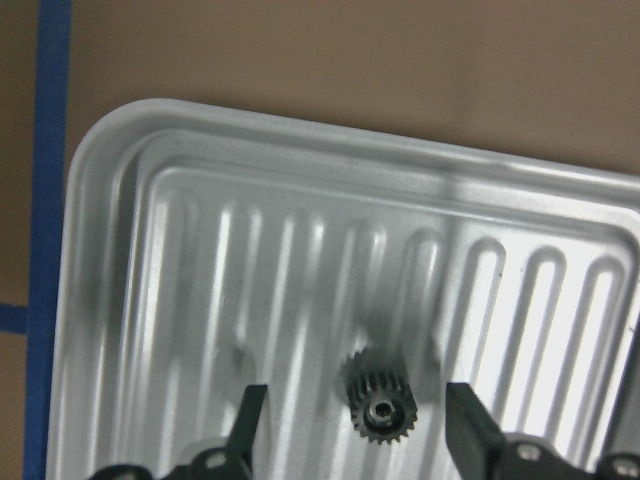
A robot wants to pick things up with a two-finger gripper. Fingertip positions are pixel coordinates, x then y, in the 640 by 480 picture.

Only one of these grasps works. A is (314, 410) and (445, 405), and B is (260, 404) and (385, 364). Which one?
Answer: A

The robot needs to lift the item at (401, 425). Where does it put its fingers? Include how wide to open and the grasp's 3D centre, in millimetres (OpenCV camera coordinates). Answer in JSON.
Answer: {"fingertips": [[317, 418], [443, 385]], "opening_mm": 44, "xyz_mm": [20, 55, 157]}

